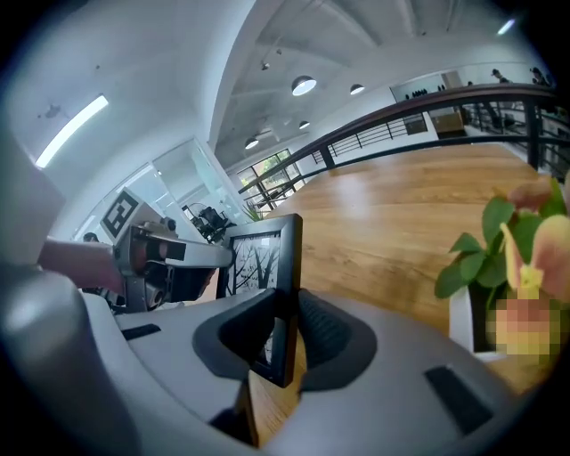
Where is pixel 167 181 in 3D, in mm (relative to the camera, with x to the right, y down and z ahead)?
(-2601, -963, 2307)

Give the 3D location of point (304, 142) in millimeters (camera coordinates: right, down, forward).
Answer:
(852, -4069, 5956)

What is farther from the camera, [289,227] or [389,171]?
[389,171]

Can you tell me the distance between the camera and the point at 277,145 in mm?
5206

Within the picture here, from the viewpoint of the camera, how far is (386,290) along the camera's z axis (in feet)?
0.445

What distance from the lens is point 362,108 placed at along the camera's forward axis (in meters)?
3.571

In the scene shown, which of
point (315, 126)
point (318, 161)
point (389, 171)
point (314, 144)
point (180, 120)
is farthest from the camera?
point (318, 161)

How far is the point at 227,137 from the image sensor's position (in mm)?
3877

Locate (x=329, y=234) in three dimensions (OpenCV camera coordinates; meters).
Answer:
(0.095, 0.021, 0.294)

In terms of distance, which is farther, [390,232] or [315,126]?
[315,126]

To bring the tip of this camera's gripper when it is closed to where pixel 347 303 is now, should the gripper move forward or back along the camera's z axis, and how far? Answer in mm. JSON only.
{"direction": "back", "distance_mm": 28}

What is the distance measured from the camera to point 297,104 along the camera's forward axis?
13.793 ft

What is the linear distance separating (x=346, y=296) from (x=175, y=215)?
8.796ft

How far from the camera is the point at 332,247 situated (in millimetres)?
256

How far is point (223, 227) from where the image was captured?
155.21 inches

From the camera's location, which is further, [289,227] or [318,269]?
[318,269]

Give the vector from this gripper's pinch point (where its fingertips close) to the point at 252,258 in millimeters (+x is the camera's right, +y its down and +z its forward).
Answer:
(-27, -19, 24)

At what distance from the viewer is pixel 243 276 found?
0.132 metres

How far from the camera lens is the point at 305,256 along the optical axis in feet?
0.894

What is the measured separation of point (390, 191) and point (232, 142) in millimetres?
5115

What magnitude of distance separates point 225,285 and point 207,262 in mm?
34

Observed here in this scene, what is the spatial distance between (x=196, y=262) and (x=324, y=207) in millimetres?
380

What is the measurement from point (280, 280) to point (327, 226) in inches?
9.53

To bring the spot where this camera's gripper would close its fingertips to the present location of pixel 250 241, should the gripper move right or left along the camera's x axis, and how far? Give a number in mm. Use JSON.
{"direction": "left", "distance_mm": 30}

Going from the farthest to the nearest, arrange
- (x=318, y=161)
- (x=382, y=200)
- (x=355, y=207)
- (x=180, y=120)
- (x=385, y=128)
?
(x=318, y=161) > (x=385, y=128) > (x=180, y=120) > (x=355, y=207) > (x=382, y=200)

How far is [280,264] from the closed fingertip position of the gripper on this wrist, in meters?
0.021

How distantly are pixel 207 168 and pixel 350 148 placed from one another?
17.435 ft
